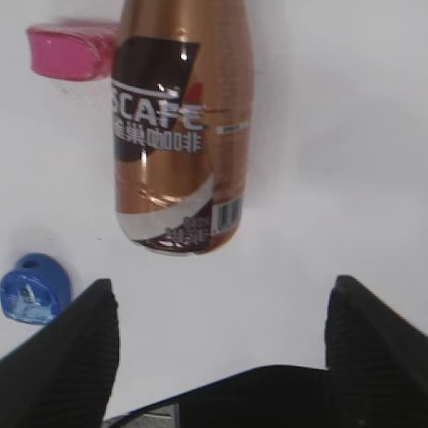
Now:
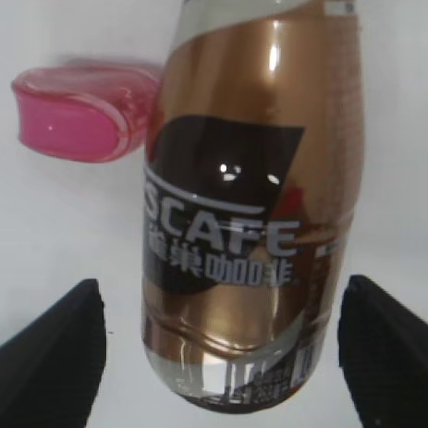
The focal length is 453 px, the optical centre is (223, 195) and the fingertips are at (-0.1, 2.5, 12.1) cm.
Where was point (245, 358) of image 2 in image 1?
[175, 205]
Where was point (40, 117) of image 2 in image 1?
[44, 49]
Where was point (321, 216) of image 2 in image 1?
[217, 104]
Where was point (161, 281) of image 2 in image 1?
[122, 156]
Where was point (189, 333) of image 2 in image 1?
[139, 188]
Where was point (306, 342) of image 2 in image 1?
[219, 201]
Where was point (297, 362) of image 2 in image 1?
[213, 215]
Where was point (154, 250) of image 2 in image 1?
[118, 135]
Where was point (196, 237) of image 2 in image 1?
[140, 117]
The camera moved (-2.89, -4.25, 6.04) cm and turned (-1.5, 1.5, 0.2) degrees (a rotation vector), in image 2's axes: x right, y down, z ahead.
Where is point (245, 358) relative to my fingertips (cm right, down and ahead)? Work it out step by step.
In image 1: (175, 205)
Lens distortion: small
Without the rotation = (175, 205) rotated by (1.5, -1.5, -0.2) degrees = (163, 193)
Disparity in y = 193 - 358 = -165 px
Pixels from centre = 193 - 195 = -2 px
Depth = (focal length * move down - pixels from centre * move ahead) / disparity = (453 * (-4.25) - (-2) * 6.04) / (-165) = (-1925.25 - (-12.08)) / (-165) = -1913.17 / (-165) = 11.6 cm
Right of the camera = (x - centre x) * depth / focal length = (245 - 223) * 11.6 / 453 = 0.6 cm
Down from the camera = (y - centre y) * depth / focal length = (358 - 195) * 11.6 / 453 = 4.2 cm
Offset = (right, down, depth) - fingertips = (0.6, 4.2, 11.6) - (-0.1, 2.5, 12.1) = (0.7, 1.7, -0.5) cm
Would closing now pinch that exact spot? maybe
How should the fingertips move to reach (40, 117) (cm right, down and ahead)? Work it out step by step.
In image 1: (44, 49)
Lens distortion: small
Without the rotation = (44, 49) rotated by (1.5, -1.5, -0.2) degrees = (28, 35)
Disparity in y = 35 - 117 = -82 px
Pixels from centre = 35 - 195 = -160 px
Depth = (focal length * move down - pixels from centre * move ahead) / disparity = (453 * (-4.25) - (-160) * 6.04) / (-82) = (-1925.25 - (-966.4)) / (-82) = -958.85 / (-82) = 11.7 cm
Right of the camera = (x - centre x) * depth / focal length = (40 - 223) * 11.7 / 453 = -4.7 cm
Down from the camera = (y - centre y) * depth / focal length = (117 - 195) * 11.7 / 453 = -2.0 cm
Offset = (right, down, depth) - fingertips = (-4.7, -2.0, 11.7) - (-0.1, 2.5, 12.1) = (-4.6, -4.5, -0.4) cm
Would closing now pinch that exact spot? no
